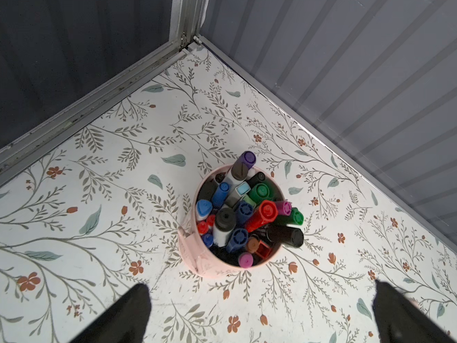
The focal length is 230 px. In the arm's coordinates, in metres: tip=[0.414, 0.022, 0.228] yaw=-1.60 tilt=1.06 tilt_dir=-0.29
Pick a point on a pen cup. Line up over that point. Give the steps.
Pen cup: at (217, 267)
Where the gripper would land: (179, 303)
Error right in the picture ≈ 0.015 m
Error up in the picture ≈ 0.024 m
Picture right, in the arm's axes = (cos(yaw), sin(yaw)) = (cos(-1.60), sin(-1.60)) = (-0.029, -1.000)
Picture up, in the arm's axes = (-sin(yaw), cos(yaw)) = (1.000, -0.029)
Move = error right × picture right + error up × picture up = 0.015 × (-0.029, -1.000) + 0.024 × (1.000, -0.029) = (0.024, -0.016) m
Target = tip + move = (0.414, 0.022) + (0.024, -0.016) = (0.438, 0.006) m
Distance to move = √(0.024² + (-0.016)²) = 0.029 m
Lined up before the move (within 0.02 m)? 0.029 ≥ 0.02, so no
